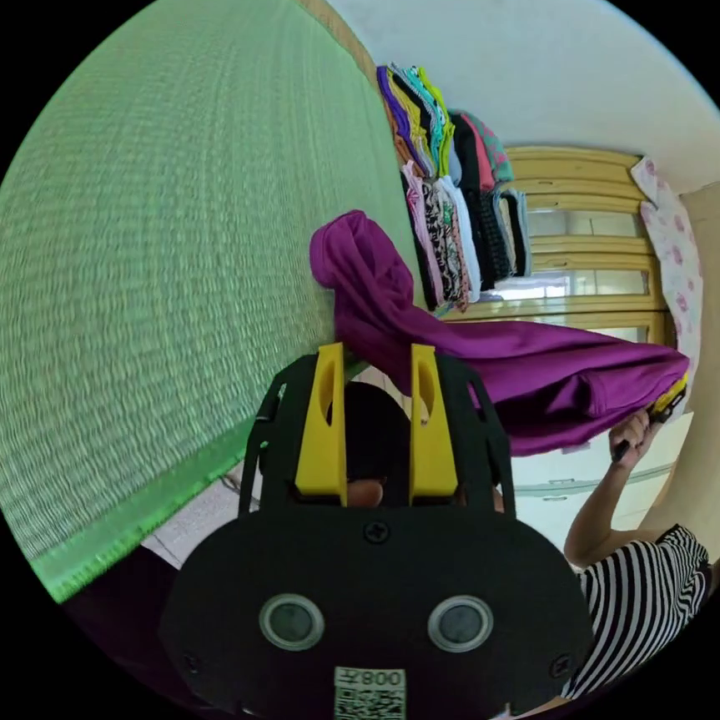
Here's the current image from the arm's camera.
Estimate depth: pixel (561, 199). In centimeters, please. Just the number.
77.5
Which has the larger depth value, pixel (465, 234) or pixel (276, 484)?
pixel (465, 234)
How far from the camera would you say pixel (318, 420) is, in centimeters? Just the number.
8.3
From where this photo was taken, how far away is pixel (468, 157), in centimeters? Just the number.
65.7
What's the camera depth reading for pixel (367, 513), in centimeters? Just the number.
5.1
